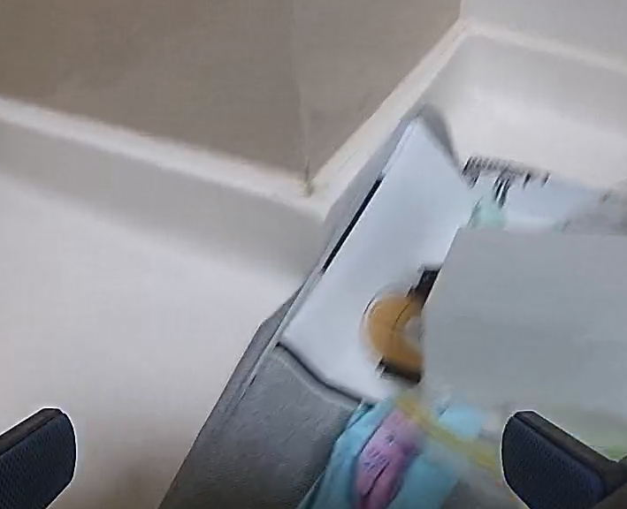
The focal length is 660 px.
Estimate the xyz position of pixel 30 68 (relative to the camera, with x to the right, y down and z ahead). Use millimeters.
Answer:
(-162, -107, 343)

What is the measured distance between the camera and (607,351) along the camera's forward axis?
0.21 m

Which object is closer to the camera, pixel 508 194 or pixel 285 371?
pixel 285 371

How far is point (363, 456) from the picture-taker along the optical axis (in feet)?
0.72

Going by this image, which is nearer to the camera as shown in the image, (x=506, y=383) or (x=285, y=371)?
(x=506, y=383)

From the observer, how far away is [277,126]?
28.8 centimetres

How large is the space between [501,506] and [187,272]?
0.20m

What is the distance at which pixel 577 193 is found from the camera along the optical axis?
36.6 centimetres

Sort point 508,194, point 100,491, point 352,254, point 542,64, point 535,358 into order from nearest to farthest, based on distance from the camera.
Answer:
point 535,358
point 100,491
point 352,254
point 508,194
point 542,64

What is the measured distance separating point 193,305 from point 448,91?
216mm

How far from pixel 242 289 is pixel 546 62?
264 millimetres

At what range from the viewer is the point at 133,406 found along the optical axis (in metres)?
0.28

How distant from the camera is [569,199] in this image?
14.27 inches

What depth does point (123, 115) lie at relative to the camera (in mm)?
331

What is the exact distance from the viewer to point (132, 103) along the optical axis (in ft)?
1.05

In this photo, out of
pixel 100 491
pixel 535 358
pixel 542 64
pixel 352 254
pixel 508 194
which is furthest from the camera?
pixel 542 64

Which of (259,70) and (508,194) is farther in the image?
(508,194)

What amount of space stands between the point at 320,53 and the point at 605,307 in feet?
0.51

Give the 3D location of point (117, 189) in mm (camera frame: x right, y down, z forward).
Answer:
(-109, -36, 353)

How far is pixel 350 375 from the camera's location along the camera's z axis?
0.28m

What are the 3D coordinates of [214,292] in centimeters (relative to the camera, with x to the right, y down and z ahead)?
(-5.0, 1.9, 33.1)

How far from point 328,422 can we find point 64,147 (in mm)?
220

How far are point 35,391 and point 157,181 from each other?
4.85 inches
